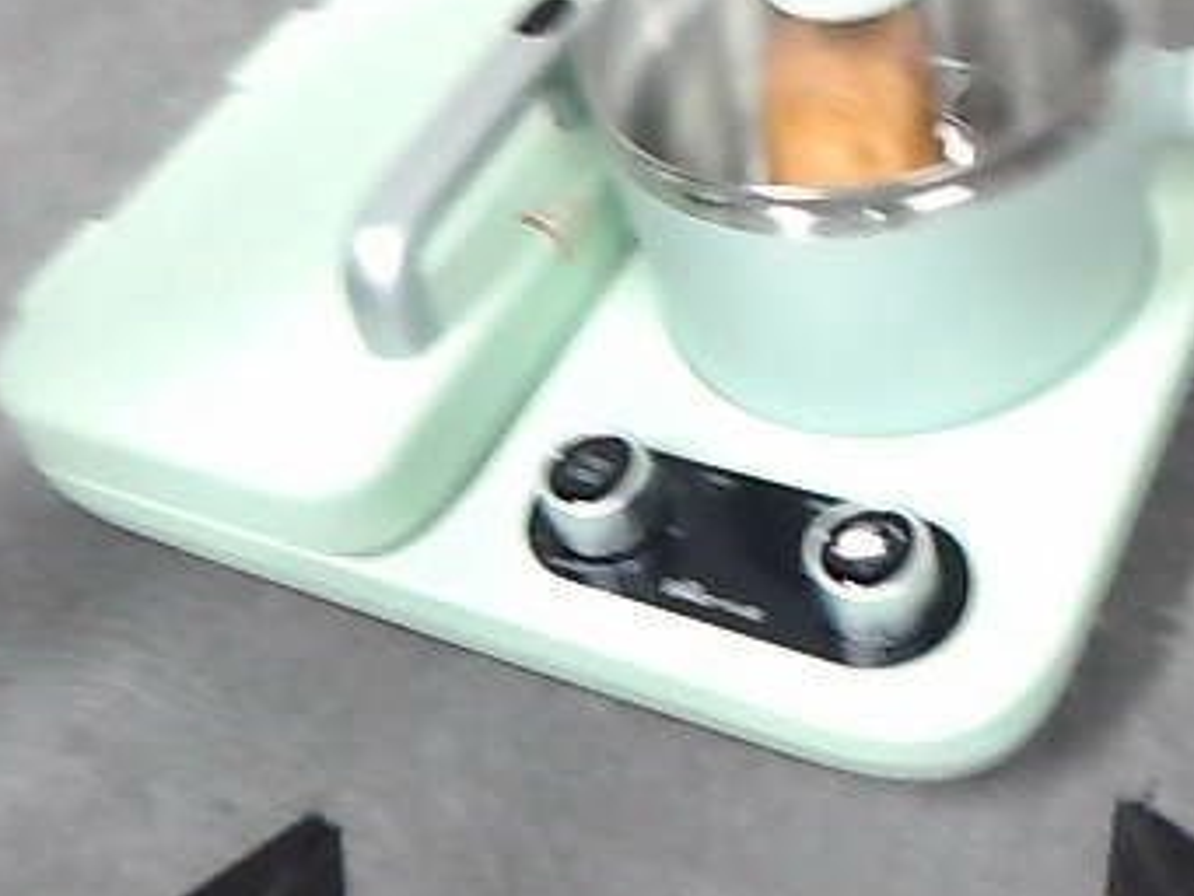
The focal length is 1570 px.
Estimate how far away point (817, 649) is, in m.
0.41
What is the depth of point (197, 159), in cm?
55.9
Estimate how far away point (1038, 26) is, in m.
0.46
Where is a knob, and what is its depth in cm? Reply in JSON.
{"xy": [600, 481], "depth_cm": 43.8}
